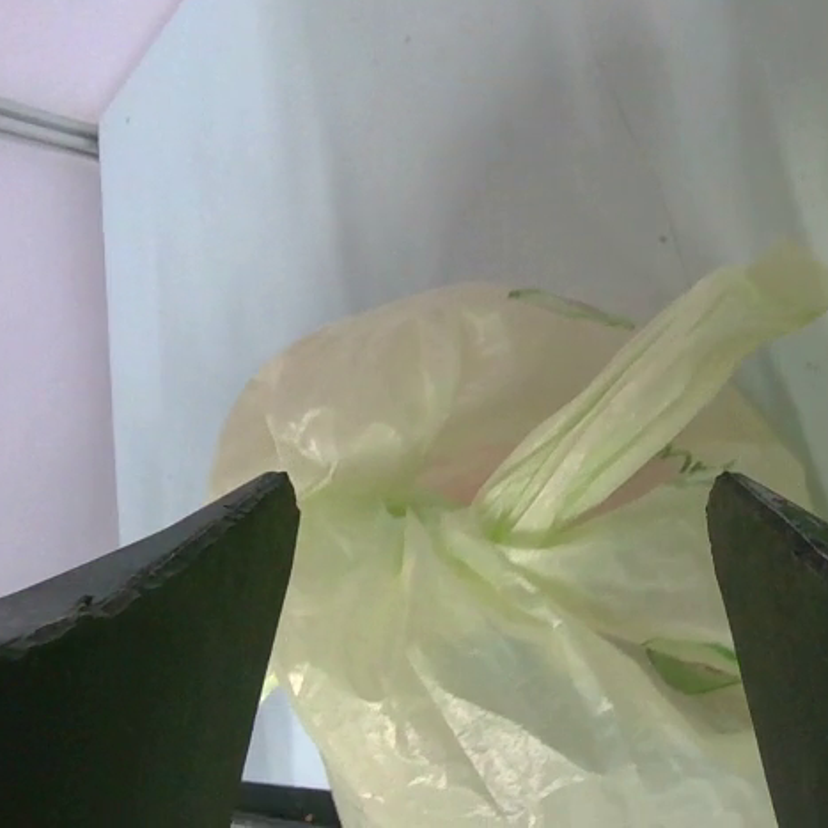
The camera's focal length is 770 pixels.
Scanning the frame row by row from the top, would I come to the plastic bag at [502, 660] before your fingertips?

No.

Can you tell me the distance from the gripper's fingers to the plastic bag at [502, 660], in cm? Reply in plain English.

From the end effector fingertips to the plastic bag at [502, 660] it is 5.9 cm.

